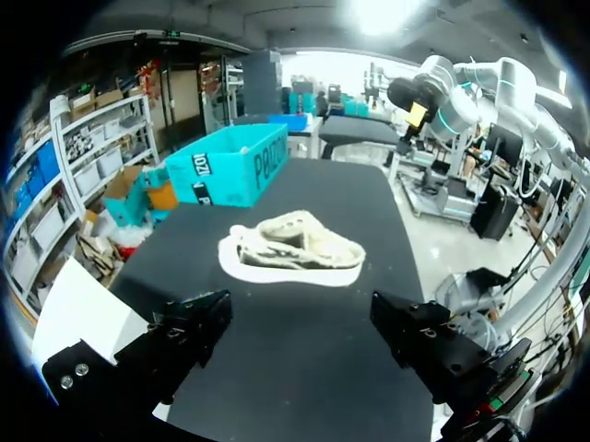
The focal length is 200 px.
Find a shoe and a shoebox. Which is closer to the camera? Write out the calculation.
Shoe: at (289, 248), depth ≈ 27.1 cm
Shoebox: at (224, 169), depth ≈ 45.1 cm
Compare the depths: 27.1 < 45.1
Closer: shoe
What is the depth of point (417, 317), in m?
0.06
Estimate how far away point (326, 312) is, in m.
0.29
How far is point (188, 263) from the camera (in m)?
0.36
